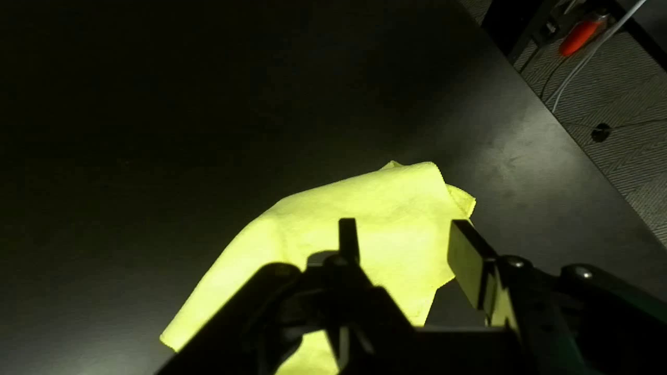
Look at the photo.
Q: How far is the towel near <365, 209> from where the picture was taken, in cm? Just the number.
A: 36
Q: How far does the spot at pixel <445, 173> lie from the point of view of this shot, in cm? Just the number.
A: 39
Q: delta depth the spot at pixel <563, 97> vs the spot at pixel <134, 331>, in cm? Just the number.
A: 85
